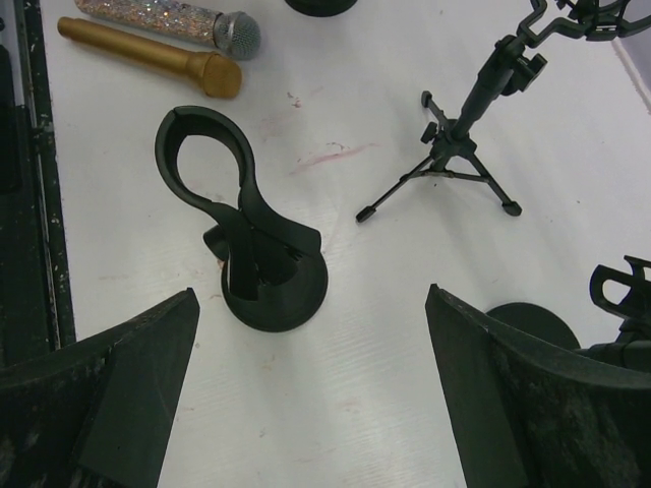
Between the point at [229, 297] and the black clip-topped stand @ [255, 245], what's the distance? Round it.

23 centimeters

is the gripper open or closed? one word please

open

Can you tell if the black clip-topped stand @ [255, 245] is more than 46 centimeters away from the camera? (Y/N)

N

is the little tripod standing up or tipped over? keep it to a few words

standing upright

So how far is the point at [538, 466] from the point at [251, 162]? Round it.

16 centimeters

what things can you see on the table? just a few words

two microphones, black holders, a small tripod

